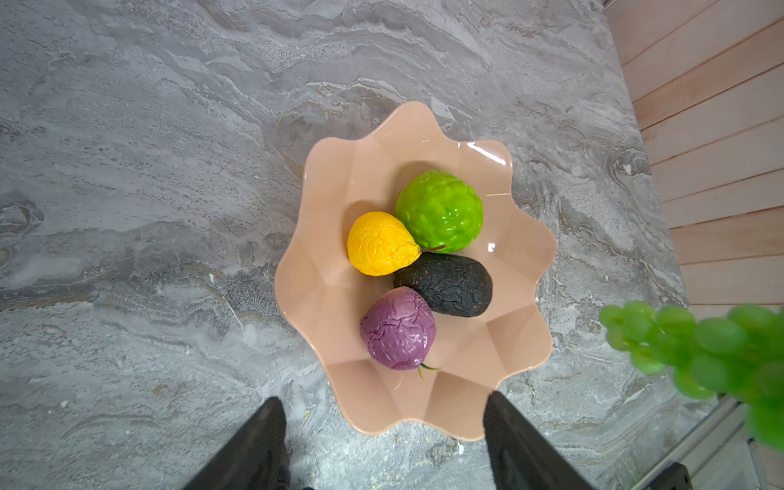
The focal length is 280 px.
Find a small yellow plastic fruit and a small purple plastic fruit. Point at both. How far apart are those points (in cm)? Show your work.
Small yellow plastic fruit: pixel (382, 247), depth ≈ 21.3 cm
Small purple plastic fruit: pixel (398, 324), depth ≈ 19.7 cm
Difference in the image plane ≈ 5.2 cm
Depth difference = 21.3 - 19.7 = 1.6 cm
Straight-line distance = √(difference in the image plane² + depth difference²) = √(5.2² + 1.6²) = 5.4 cm
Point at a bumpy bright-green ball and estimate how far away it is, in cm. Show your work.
Location: (439, 211)
Opposite edges: (414, 178), (467, 245)
Span in the image = √((467 - 414)² + (245 - 178)²) = 85 px
True span ≈ 6.8 cm
Depth = focal length × true span / span in the image = 280 × 6.8 / 85 = 22.4 cm
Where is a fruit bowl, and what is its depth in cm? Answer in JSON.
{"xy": [357, 174], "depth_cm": 24.0}
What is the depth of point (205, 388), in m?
0.209
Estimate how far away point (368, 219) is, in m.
0.221
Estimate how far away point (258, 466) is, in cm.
7.5
